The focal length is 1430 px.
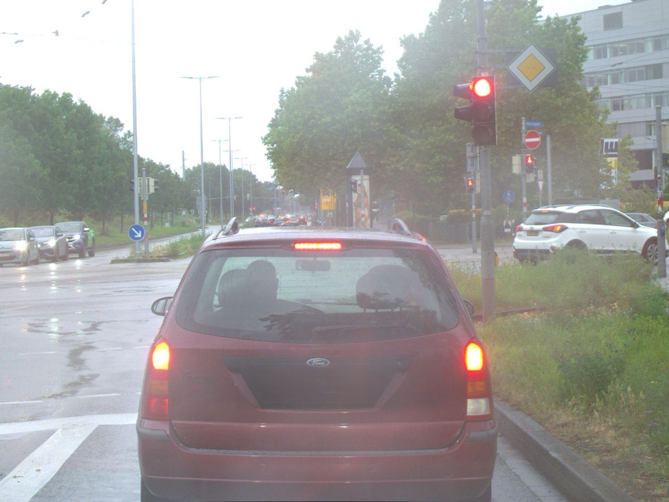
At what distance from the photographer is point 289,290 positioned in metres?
6.16

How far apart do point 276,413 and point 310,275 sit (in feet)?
1.98

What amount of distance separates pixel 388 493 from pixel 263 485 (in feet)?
1.73

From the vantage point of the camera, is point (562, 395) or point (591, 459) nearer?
point (591, 459)

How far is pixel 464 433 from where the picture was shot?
6.20 m

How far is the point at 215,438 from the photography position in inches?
241

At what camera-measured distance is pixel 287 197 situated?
20.1 feet

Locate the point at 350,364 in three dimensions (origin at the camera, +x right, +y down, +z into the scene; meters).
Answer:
(0.07, 0.48, 6.11)

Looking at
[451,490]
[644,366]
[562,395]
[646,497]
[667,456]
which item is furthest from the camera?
[644,366]

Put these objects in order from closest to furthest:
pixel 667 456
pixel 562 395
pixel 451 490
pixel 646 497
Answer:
pixel 451 490, pixel 646 497, pixel 667 456, pixel 562 395

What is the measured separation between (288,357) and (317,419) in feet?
0.96

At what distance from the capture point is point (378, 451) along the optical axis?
605cm

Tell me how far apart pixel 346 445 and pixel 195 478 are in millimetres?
654

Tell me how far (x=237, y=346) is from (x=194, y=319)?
0.23m

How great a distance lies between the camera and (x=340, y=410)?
20.0 ft

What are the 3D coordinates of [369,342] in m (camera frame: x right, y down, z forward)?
(0.15, 0.39, 6.11)

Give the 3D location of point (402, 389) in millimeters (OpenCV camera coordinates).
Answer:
(287, 586, 6099)

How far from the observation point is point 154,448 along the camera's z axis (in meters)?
6.19

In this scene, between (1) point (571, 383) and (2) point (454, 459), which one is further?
(1) point (571, 383)

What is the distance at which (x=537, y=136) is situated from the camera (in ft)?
147

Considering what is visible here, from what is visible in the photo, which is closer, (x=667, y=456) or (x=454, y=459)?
(x=454, y=459)

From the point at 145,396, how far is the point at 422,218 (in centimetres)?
141

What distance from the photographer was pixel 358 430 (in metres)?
6.07
